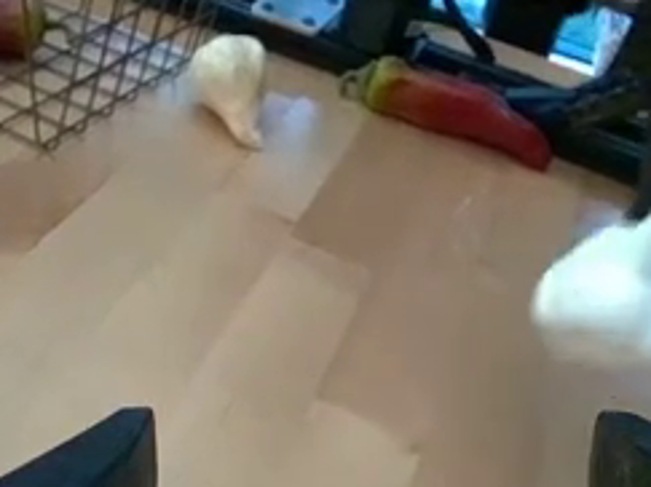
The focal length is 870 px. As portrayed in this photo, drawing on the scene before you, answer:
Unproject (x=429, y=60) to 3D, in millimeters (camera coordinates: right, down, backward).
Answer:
(72, -127, -623)

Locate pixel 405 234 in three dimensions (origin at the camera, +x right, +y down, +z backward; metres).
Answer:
(0.043, -0.004, -0.478)

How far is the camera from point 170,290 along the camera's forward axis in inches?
15.28

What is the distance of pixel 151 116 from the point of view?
20.15 inches

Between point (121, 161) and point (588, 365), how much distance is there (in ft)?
0.85

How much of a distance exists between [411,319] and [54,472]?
33.9cm

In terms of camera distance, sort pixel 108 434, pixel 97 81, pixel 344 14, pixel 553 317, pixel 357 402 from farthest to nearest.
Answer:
pixel 344 14 > pixel 97 81 > pixel 357 402 > pixel 553 317 > pixel 108 434

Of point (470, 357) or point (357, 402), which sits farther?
point (470, 357)

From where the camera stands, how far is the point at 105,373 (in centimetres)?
33.6

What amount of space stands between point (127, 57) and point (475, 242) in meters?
0.25

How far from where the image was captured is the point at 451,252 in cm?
47.5

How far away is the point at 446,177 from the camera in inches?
21.38

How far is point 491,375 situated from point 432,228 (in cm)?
11.5

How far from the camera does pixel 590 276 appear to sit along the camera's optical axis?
30.6 cm

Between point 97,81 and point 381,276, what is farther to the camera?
point 97,81

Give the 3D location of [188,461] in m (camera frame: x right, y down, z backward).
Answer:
(-0.051, 0.081, -0.312)

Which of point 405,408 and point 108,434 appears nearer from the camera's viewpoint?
point 108,434

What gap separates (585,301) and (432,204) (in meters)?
0.21

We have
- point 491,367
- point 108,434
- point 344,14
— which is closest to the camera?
point 108,434

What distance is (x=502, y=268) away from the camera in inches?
18.61

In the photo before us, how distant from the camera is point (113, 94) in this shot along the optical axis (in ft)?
1.69

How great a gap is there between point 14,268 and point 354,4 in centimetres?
32.4

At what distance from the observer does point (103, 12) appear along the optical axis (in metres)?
0.61
